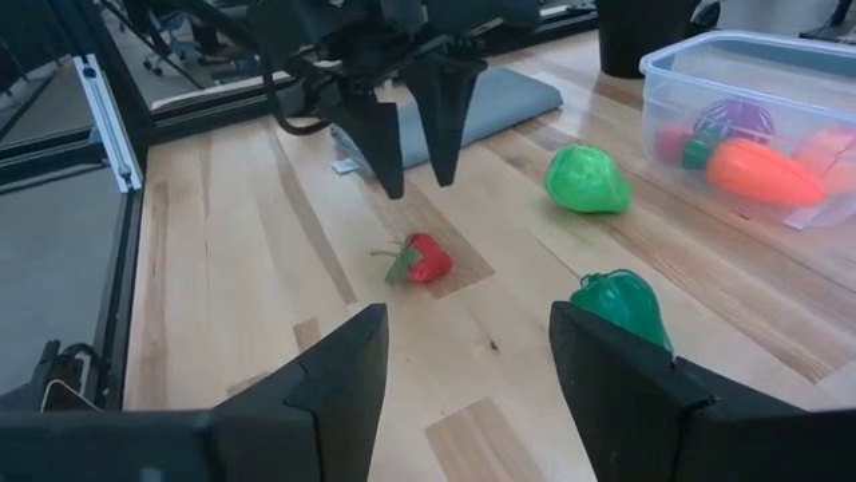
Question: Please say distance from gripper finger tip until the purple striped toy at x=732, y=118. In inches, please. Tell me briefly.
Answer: Roughly 11.2 inches.

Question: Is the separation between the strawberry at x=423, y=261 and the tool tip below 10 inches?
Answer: Yep

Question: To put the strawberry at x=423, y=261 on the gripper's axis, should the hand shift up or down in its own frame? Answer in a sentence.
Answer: It's down in the gripper's frame.

